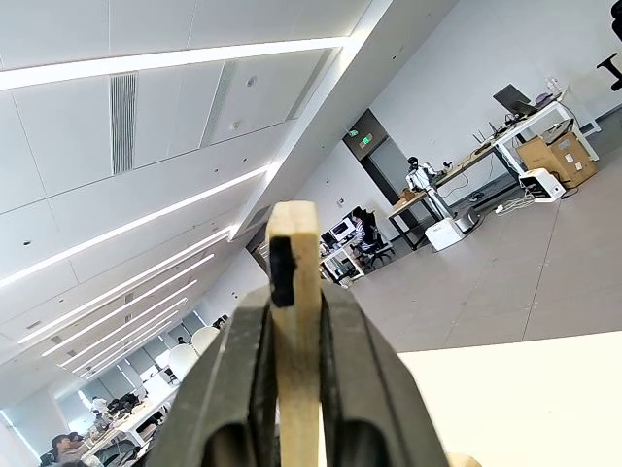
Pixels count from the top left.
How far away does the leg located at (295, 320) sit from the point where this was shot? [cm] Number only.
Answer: 7.8
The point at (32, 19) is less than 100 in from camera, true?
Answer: yes
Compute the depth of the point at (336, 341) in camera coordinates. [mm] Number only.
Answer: 68
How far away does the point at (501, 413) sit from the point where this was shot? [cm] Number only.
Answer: 39.2
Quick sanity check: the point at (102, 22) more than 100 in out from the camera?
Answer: no
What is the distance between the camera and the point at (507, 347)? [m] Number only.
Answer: 0.483
